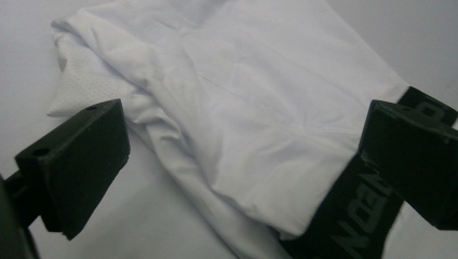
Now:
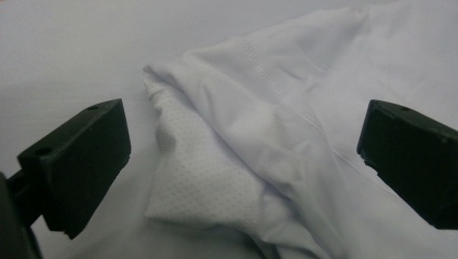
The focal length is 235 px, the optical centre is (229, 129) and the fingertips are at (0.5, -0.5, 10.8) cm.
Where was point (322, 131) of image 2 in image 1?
[187, 59]
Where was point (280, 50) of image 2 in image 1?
[156, 8]
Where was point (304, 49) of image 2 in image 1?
[177, 8]
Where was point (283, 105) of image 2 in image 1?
[159, 44]
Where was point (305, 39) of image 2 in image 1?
[179, 2]
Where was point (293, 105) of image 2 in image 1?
[167, 44]
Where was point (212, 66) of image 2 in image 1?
[100, 18]
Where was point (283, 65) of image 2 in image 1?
[159, 18]
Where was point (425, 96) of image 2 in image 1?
[274, 38]
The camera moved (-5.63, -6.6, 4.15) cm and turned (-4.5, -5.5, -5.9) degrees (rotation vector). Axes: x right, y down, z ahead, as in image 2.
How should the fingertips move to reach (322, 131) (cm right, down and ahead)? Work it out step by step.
Same point in image 1: (187, 59)
Lens distortion: small
Without the rotation = (187, 59) rotated by (4.5, 5.5, 5.9) degrees = (218, 36)
Parallax in x = 218 - 322 = -104 px
Pixels from centre = 218 - 229 = -11 px
Depth = (focal length * move right - pixels from centre * move ahead) / parallax = (235 * (-5.63) - (-11) * 4.15) / (-104) = (-1323.05 - (-45.65)) / (-104) = -1277.4 / (-104) = 12.3 cm
Right of the camera = (x - centre x) * depth / focal length = (322 - 229) * 12.3 / 235 = 4.9 cm
Down from the camera = (y - centre y) * depth / focal length = (131 - 129) * 12.3 / 235 = 0.1 cm
Offset = (right, down, depth) - fingertips = (4.9, 0.1, 12.3) - (0.5, -0.5, 10.8) = (4.4, 0.6, 1.5) cm
Would closing now pinch that exact spot? maybe
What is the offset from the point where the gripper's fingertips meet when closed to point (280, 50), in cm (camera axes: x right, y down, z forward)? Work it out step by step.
Same point in image 1: (156, 8)
Lens distortion: small
Without the rotation = (156, 8) rotated by (4.5, 5.5, 5.9) degrees = (191, -19)
Parallax in x = 191 - 280 = -89 px
Pixels from centre = 191 - 229 = -38 px
Depth = (focal length * move right - pixels from centre * move ahead) / parallax = (235 * (-5.63) - (-38) * 4.15) / (-89) = (-1323.05 - (-157.7)) / (-89) = -1165.35 / (-89) = 13.1 cm
Right of the camera = (x - centre x) * depth / focal length = (280 - 229) * 13.1 / 235 = 2.8 cm
Down from the camera = (y - centre y) * depth / focal length = (50 - 129) * 13.1 / 235 = -4.4 cm
Offset = (right, down, depth) - fingertips = (2.8, -4.4, 13.1) - (0.5, -0.5, 10.8) = (2.3, -3.9, 2.3) cm
Would closing now pinch that exact spot? no
